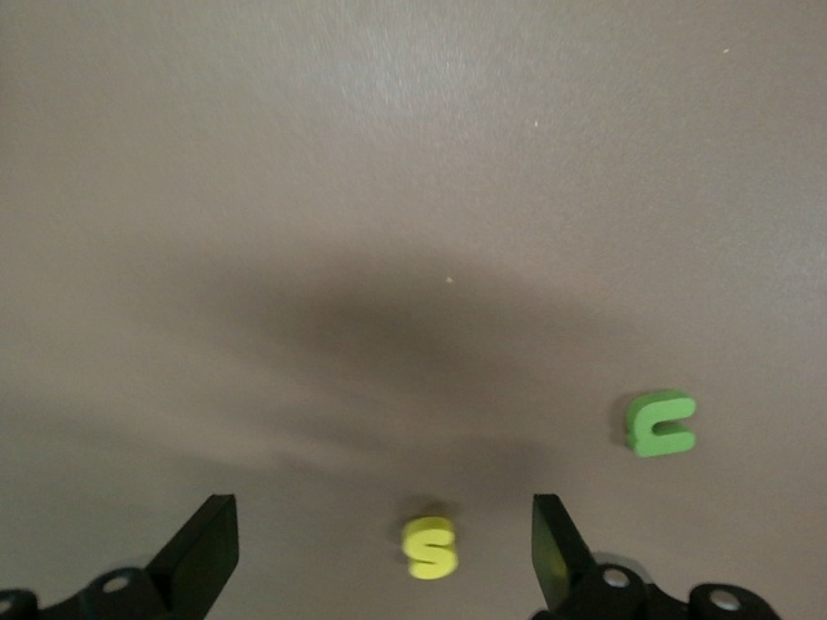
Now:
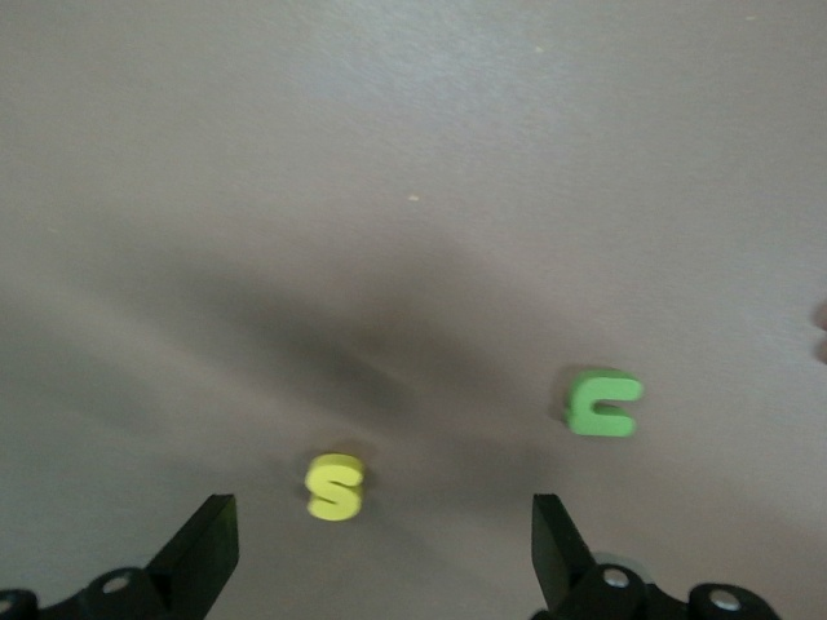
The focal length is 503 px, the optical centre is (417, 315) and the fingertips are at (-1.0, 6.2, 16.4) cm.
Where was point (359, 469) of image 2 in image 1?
[449, 529]
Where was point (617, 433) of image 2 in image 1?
[679, 449]
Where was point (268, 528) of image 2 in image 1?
[377, 596]
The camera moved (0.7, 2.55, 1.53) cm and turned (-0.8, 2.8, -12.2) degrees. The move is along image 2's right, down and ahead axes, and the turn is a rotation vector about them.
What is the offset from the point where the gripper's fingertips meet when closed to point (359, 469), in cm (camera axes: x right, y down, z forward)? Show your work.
Same point in image 1: (449, 529)
Lens distortion: small
Without the rotation = (449, 529) rotated by (0.8, -2.8, 12.2) degrees = (380, 520)
Parallax in y = 520 - 469 = 51 px
Pixels from centre = 520 - 315 = 205 px
Depth = (focal length × move down - pixels from centre × move ahead) / parallax = (503 × 2.55 - 205 × 1.53) / 51 = (1282.65 - 313.65) / 51 = 969 / 51 = 19.0 cm
Right of the camera = (x - centre x) × depth / focal length = (359 - 417) × 19.0 / 503 = -2.2 cm
Down from the camera = (y - centre y) × depth / focal length = (469 - 315) × 19.0 / 503 = 5.8 cm
From the fingertips = (right, down, depth) - fingertips = (-2.2, 5.8, 19.0) - (-1.0, 6.2, 16.4) = (-1.2, -0.4, 2.6) cm
Between the fingers? no
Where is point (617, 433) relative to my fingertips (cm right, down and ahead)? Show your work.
Same point in image 1: (679, 449)
Lens distortion: small
Without the rotation = (679, 449) rotated by (0.8, -2.8, 12.2) degrees = (615, 487)
Parallax in y = 487 - 433 = 54 px
Pixels from centre = 487 - 315 = 172 px
Depth = (focal length × move down - pixels from centre × move ahead) / parallax = (503 × 2.55 - 172 × 1.53) / 54 = (1282.65 - 263.16) / 54 = 1019.49 / 54 = 18.9 cm
Right of the camera = (x - centre x) × depth / focal length = (617 - 417) × 18.9 / 503 = 7.5 cm
Down from the camera = (y - centre y) × depth / focal length = (433 - 315) × 18.9 / 503 = 4.4 cm
From the fingertips = (right, down, depth) - fingertips = (7.5, 4.4, 18.9) - (-1.0, 6.2, 16.4) = (8.5, -1.8, 2.5) cm
Between the fingers? no
